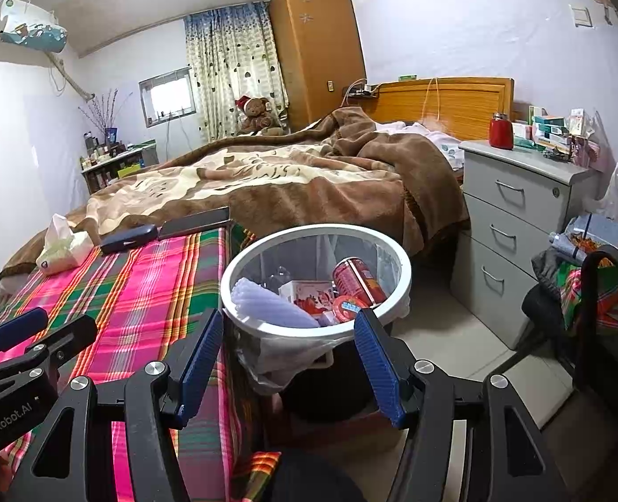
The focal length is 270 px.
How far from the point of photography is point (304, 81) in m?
1.802

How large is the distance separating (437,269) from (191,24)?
2967 mm

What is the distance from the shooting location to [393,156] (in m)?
0.826

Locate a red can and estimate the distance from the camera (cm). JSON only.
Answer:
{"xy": [357, 281], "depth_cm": 32.9}

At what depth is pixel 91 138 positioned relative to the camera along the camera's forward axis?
6.365 ft

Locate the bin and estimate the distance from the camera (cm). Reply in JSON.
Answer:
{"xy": [399, 254], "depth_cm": 33.8}

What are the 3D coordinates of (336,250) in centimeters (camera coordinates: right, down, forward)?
(4.5, 0.0, 44.5)

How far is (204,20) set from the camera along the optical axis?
1843 millimetres

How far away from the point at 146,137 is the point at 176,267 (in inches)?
105.39

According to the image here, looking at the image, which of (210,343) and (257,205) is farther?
(257,205)

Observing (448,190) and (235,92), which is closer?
(448,190)

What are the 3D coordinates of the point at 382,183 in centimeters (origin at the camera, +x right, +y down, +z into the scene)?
(22.7, -20.4, 79.8)

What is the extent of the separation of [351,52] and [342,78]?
0.859ft

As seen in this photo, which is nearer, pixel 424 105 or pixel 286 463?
pixel 286 463

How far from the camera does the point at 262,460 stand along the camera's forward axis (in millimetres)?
195

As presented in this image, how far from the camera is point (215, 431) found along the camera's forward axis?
0.169 metres

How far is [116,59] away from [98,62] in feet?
0.759

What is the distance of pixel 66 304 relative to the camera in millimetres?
321

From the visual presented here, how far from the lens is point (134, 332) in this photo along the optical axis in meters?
0.267
